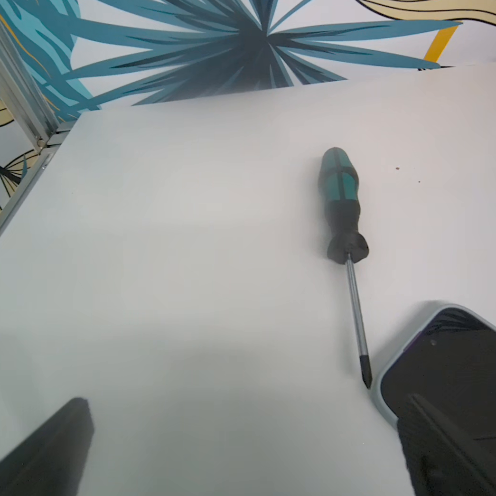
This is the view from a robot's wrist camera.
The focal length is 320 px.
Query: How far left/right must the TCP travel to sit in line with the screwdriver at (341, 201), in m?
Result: right: 0.068
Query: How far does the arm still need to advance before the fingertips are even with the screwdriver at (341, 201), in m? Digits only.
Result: 0.142
